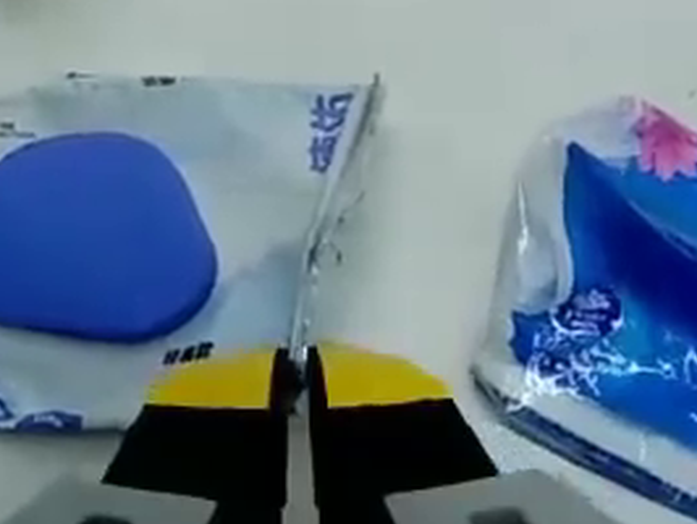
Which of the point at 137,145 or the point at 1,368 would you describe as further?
the point at 137,145

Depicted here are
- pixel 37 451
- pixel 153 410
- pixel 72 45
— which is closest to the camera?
pixel 153 410

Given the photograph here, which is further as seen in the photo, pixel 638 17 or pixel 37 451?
pixel 638 17

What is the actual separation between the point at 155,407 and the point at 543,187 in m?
0.099

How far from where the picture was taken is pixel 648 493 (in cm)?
12.4

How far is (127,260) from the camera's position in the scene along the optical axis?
15.8 cm

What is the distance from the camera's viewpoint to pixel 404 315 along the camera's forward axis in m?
0.154

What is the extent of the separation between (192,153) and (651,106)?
0.497 feet

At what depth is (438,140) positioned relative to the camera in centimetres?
17.4

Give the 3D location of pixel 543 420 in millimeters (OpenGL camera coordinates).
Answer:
(50, -43, -133)

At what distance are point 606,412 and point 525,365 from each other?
0.086ft

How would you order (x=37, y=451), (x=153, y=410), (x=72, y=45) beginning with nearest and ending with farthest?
1. (x=153, y=410)
2. (x=37, y=451)
3. (x=72, y=45)

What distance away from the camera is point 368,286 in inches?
6.25

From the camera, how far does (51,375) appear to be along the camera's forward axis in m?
0.151

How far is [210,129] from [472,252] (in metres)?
0.092

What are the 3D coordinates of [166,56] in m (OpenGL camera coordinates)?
(-0.075, 0.082, -0.205)

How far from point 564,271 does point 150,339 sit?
4.46 inches

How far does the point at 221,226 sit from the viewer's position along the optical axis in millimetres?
163

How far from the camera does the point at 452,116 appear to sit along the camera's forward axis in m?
0.177

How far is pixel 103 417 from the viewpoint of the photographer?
144 millimetres

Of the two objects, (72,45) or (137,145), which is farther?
(72,45)

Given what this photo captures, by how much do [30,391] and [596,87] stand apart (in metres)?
0.211

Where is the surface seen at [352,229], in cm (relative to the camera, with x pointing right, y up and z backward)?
(0.1, 1.0, -16.6)
